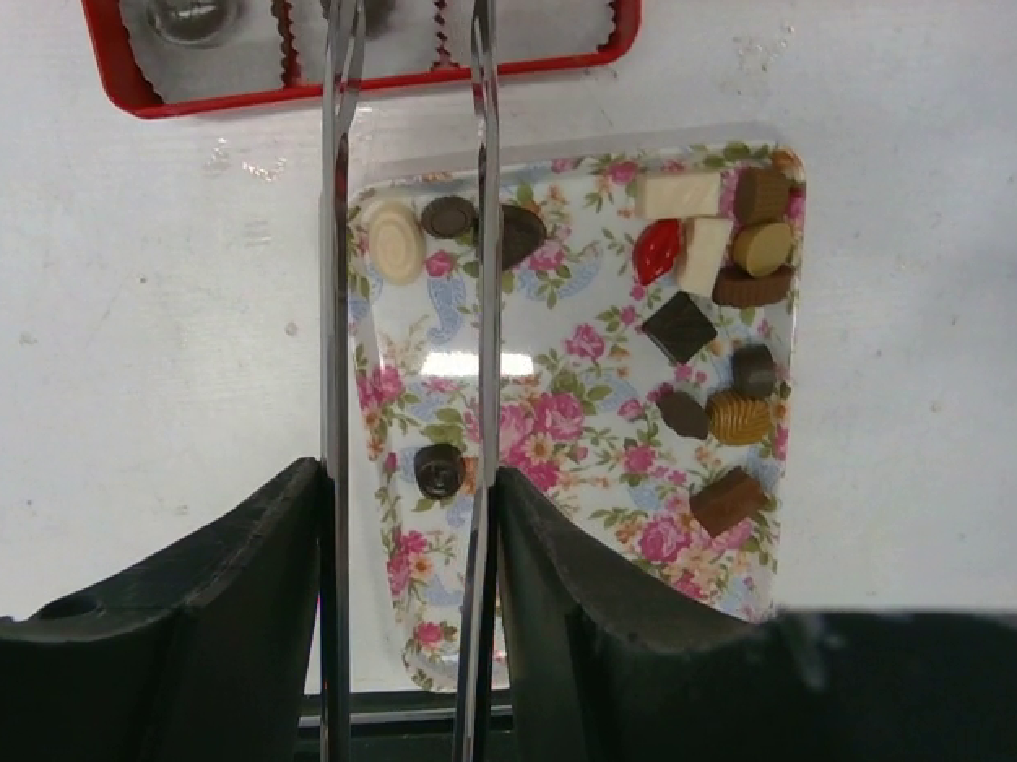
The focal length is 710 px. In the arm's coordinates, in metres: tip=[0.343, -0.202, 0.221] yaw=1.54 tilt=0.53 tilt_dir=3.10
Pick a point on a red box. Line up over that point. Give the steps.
Red box: pixel (134, 96)
Going straight down, the gripper lands at: (424, 287)
Offset right in the picture ~ -0.113 m
Offset up in the picture ~ 0.084 m
Picture right, in the arm's axes = (cos(yaw), sin(yaw)) = (cos(1.54), sin(1.54)) = (0.031, 1.000)
Picture up, in the arm's axes = (-sin(yaw), cos(yaw)) = (-1.000, 0.031)
Move = offset right * picture right + offset up * picture up = -0.113 * (0.031, 1.000) + 0.084 * (-1.000, 0.031) = (-0.088, -0.110) m
New position = tip + move = (0.343, -0.202) + (-0.088, -0.110) = (0.255, -0.312) m
Length of the move = sqrt((-0.088)**2 + (-0.110)**2) = 0.141 m
Lined up already (within 0.02 m)? 0.141 >= 0.02, so no
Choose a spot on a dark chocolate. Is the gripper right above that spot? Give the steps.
Dark chocolate: pixel (678, 329)
Going straight down, the gripper lands at: (424, 287)
Offset right in the picture ~ 0.122 m
Offset up in the picture ~ -0.015 m
Picture right, in the arm's axes = (cos(yaw), sin(yaw)) = (cos(1.54), sin(1.54)) = (0.031, 1.000)
Picture up, in the arm's axes = (-sin(yaw), cos(yaw)) = (-1.000, 0.031)
Move = offset right * picture right + offset up * picture up = 0.122 * (0.031, 1.000) + (-0.015) * (-1.000, 0.031) = (0.019, 0.122) m
New position = tip + move = (0.343, -0.202) + (0.019, 0.122) = (0.362, -0.080) m
Length of the move = sqrt(0.019**2 + 0.122**2) = 0.123 m
Lined up (within 0.02 m)? 0.123 >= 0.02, so no
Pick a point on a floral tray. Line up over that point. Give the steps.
Floral tray: pixel (621, 471)
Going straight down, the gripper lands at: (424, 287)
Offset right in the picture ~ 0.107 m
Offset up in the picture ~ -0.100 m
Picture right, in the arm's axes = (cos(yaw), sin(yaw)) = (cos(1.54), sin(1.54)) = (0.031, 1.000)
Picture up, in the arm's axes = (-sin(yaw), cos(yaw)) = (-1.000, 0.031)
Move = offset right * picture right + offset up * picture up = 0.107 * (0.031, 1.000) + (-0.100) * (-1.000, 0.031) = (0.103, 0.104) m
New position = tip + move = (0.343, -0.202) + (0.103, 0.104) = (0.446, -0.098) m
Length of the move = sqrt(0.103**2 + 0.104**2) = 0.146 m
Lined up already (within 0.02 m)? 0.146 >= 0.02, so no
